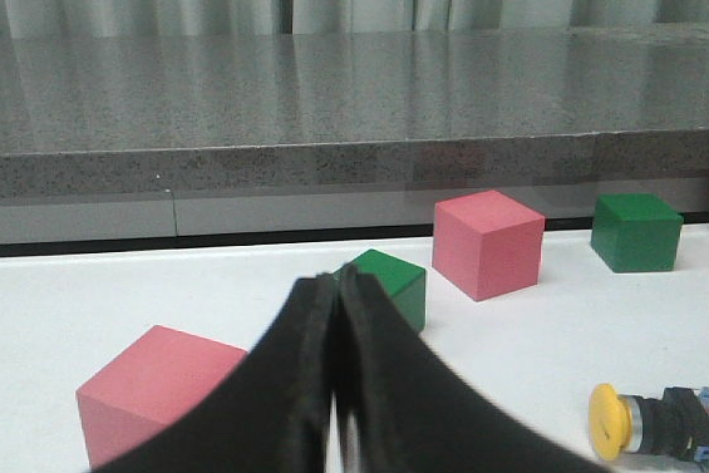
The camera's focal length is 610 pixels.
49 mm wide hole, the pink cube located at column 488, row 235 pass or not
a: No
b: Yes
a: No
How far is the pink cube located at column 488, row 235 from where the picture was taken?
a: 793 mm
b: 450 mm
b: 450 mm
